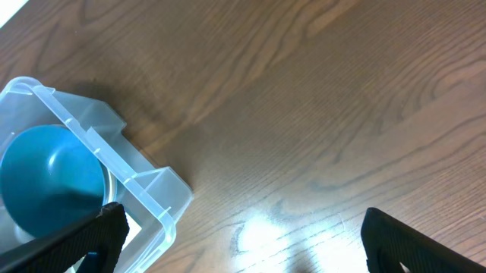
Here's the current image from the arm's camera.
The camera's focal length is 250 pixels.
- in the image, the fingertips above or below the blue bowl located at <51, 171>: Below
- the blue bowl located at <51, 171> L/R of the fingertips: Left
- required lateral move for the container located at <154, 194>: Left
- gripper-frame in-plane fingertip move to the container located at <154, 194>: 11.3 cm left, 13.1 cm down
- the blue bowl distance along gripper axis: 27.0 cm
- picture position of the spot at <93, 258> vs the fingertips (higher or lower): Lower
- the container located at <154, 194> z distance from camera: 31.8 cm
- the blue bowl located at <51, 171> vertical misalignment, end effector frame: 15.1 cm down
